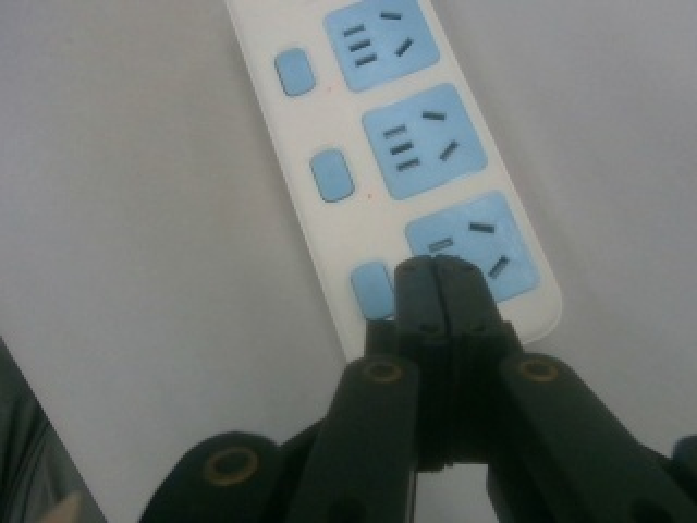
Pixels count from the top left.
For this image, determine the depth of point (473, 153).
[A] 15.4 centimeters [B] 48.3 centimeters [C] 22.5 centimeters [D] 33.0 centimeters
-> A
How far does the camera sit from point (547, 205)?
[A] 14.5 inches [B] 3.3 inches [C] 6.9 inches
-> C
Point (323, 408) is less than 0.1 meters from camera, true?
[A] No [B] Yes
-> A
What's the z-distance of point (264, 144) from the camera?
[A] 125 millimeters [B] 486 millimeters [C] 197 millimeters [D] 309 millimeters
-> C
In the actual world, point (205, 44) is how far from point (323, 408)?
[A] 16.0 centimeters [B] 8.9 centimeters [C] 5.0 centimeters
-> A
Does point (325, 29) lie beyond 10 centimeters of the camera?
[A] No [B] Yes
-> B
